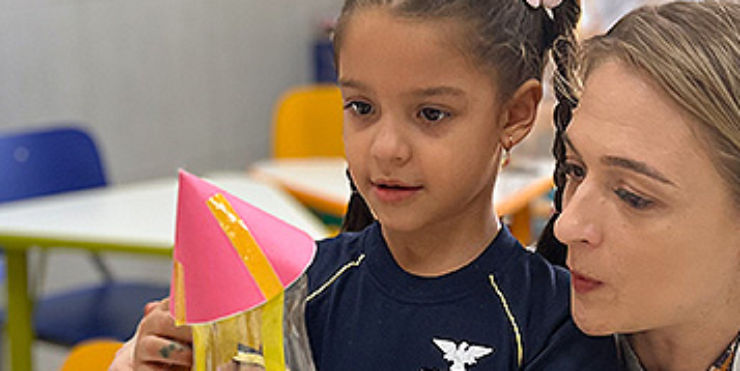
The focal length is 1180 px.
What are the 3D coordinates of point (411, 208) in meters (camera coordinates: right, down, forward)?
(0.04, 0.02, 1.00)

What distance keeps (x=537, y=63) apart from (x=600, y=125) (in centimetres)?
12

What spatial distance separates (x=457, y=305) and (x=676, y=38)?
304mm

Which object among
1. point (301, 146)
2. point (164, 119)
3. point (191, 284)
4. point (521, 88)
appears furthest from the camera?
point (164, 119)

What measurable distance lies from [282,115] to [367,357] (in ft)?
8.56

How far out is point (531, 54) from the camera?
1.03 m

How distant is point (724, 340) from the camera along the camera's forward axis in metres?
1.04

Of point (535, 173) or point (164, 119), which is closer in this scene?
point (535, 173)

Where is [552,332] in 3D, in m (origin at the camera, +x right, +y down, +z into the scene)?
(0.16, 0.13, 1.03)

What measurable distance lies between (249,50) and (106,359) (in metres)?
3.28

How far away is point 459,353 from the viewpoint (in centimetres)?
104

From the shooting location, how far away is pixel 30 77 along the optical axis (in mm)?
3887

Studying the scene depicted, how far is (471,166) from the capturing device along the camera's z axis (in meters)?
1.00

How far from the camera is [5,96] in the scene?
12.5ft

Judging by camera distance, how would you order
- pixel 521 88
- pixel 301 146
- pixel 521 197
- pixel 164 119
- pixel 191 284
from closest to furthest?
pixel 191 284 < pixel 521 88 < pixel 521 197 < pixel 301 146 < pixel 164 119

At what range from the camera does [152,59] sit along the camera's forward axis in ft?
14.2

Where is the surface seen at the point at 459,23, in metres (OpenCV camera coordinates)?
(0.07, -0.13, 0.98)

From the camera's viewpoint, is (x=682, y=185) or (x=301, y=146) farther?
(x=301, y=146)

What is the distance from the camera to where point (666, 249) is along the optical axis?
0.93 meters

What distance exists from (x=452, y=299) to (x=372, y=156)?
162 mm

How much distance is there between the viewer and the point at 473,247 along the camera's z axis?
3.51ft

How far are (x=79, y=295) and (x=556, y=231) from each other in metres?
2.34
